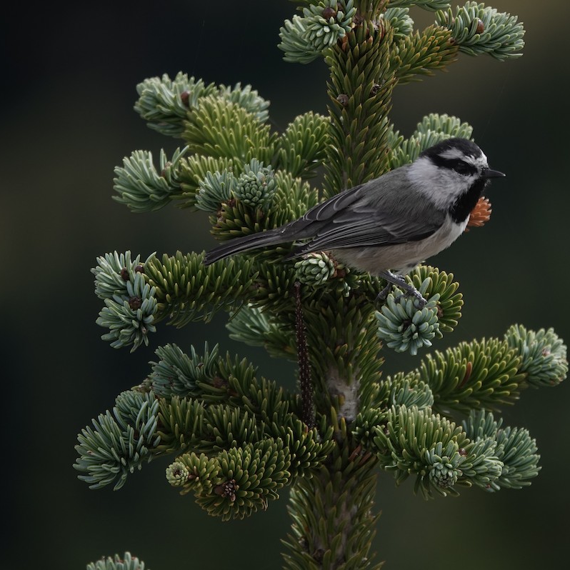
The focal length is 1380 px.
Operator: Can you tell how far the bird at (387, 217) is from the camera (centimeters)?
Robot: ~57.0 cm.
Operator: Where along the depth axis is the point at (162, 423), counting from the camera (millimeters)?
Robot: ~483 mm.
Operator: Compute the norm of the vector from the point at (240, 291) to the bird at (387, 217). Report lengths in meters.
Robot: ~0.091 m.
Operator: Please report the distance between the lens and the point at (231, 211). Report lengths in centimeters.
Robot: ~50.9 cm.
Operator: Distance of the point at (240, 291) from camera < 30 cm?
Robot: Nope.
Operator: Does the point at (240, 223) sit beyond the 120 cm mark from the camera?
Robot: Nope.
